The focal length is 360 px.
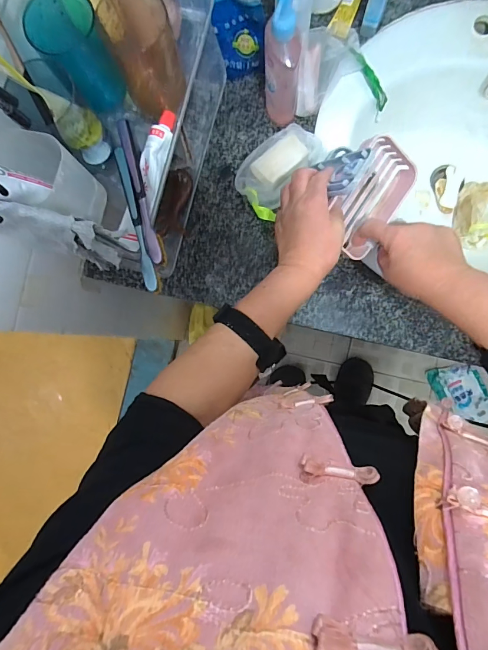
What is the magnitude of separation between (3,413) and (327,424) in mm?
1525

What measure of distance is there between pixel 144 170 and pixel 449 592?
443 millimetres

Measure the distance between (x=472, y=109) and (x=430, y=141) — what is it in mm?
69

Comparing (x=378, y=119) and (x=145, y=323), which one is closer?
(x=378, y=119)

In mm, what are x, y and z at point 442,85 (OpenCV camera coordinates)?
(307, -371, 561)

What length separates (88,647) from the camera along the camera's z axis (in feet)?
0.419

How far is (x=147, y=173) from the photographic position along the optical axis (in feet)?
1.375

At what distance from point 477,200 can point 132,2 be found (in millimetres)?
573

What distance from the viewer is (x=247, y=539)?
165mm

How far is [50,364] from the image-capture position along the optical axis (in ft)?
4.546

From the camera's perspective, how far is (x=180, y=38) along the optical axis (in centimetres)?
43.7

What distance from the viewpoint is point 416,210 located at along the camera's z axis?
646mm

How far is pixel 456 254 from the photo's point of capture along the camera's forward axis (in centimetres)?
37.8

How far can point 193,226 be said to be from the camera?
1.826ft

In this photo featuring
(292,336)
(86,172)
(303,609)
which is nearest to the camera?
(303,609)

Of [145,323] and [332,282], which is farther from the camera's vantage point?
[145,323]

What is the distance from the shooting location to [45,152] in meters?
0.382

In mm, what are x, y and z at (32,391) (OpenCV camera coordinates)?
(-814, 257, 1396)

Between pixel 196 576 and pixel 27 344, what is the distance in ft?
4.662

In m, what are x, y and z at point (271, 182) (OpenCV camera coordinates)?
(0.041, -0.209, 0.532)

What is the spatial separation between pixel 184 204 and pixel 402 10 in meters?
0.452

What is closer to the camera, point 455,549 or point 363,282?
point 455,549

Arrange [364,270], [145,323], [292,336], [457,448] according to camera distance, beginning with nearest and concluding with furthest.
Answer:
[457,448] → [364,270] → [145,323] → [292,336]
